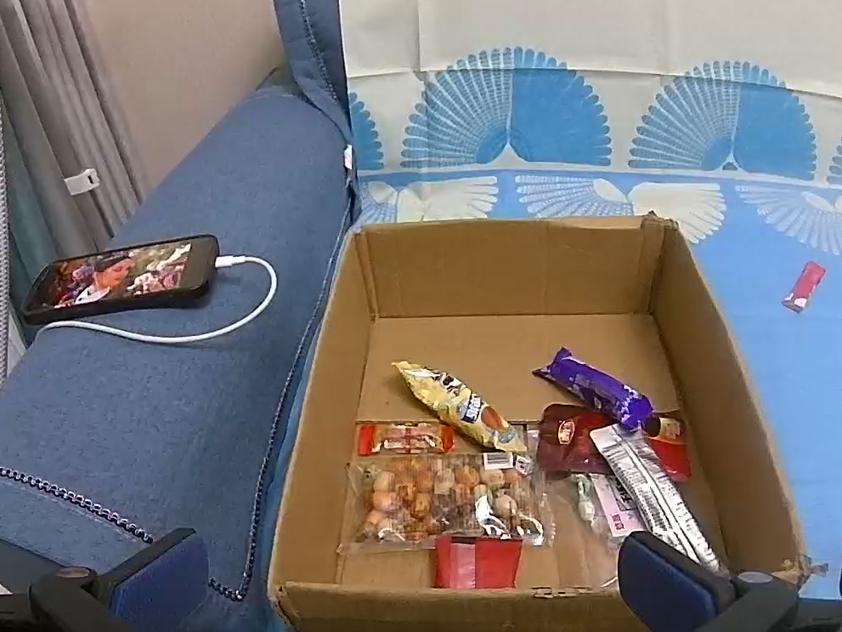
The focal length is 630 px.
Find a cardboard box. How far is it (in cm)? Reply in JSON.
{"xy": [483, 303], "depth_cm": 57.5}
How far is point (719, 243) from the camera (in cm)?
66.8
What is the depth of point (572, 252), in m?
0.53
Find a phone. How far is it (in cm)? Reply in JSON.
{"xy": [172, 272], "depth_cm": 44.6}
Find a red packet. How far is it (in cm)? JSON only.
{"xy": [465, 564], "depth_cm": 38.9}
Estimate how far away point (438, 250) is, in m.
0.54
